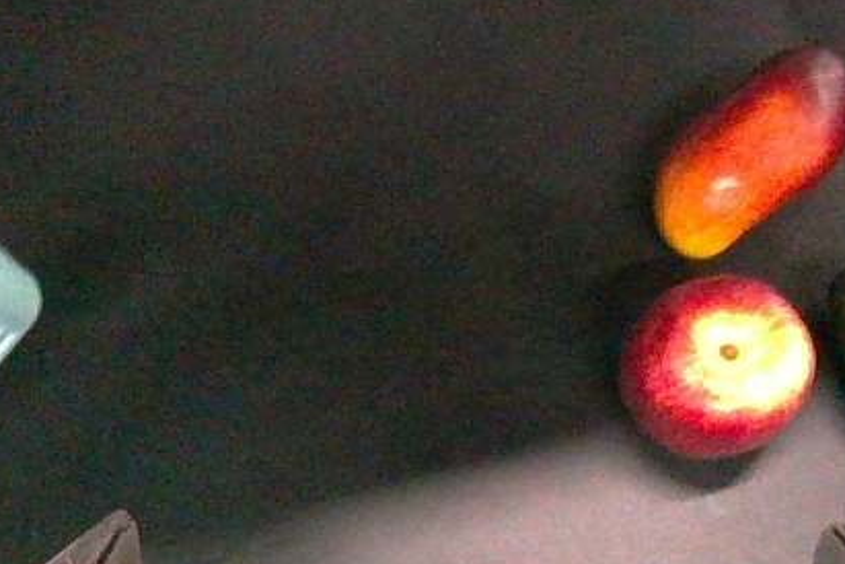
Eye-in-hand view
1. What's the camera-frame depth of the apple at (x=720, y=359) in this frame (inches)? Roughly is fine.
13 inches.
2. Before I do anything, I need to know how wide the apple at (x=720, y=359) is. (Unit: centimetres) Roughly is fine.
About 8 centimetres, judging by the image.
